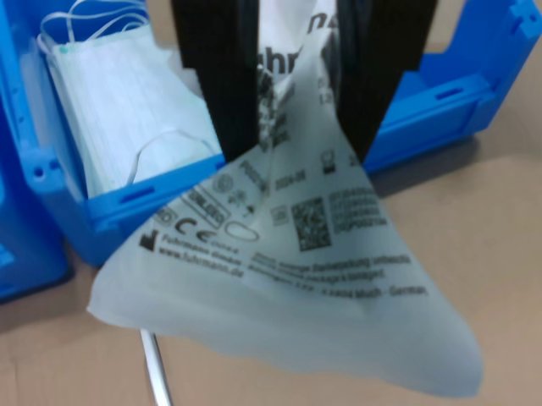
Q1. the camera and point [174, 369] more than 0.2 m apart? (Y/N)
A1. Y

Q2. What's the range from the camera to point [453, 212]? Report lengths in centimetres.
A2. 35.9 cm

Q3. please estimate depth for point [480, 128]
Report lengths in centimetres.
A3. 38.5 cm

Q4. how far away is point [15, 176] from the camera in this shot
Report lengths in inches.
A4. 10.3 in

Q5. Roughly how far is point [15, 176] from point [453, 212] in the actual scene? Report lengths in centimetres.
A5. 27.0 cm

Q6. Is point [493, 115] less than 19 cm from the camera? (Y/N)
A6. N

